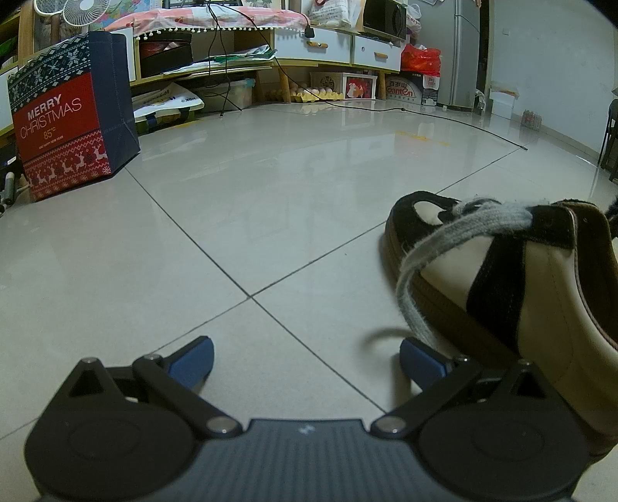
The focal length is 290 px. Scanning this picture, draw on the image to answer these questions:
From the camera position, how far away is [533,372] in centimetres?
6.9

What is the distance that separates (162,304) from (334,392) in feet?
0.43

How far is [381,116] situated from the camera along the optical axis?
35.12 inches

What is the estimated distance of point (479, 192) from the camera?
0.36m

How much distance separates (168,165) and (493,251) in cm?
50.4

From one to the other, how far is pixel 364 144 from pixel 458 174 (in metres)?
0.20

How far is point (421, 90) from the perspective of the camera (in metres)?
1.55

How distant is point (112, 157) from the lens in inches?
16.93

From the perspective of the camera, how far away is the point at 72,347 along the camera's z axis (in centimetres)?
14.7

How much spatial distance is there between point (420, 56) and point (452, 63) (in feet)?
0.96

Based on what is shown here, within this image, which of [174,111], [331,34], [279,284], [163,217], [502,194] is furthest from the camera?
[331,34]

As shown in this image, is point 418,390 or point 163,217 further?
point 163,217

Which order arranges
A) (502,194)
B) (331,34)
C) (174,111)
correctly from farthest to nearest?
(331,34) → (174,111) → (502,194)

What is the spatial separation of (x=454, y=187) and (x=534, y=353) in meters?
0.33

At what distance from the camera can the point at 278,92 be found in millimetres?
1208

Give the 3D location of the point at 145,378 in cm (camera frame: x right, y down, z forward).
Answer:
(-5.0, 3.3, 7.5)

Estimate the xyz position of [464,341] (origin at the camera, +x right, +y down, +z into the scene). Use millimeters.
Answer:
(90, 40, 142)

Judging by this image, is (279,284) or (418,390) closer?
(418,390)

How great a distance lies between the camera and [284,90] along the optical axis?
43.69 inches

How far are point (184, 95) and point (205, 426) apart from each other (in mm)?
1114

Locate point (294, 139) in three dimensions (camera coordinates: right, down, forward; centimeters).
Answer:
(-2.3, -27.7, 55.9)

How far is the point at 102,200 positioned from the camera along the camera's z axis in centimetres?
34.9
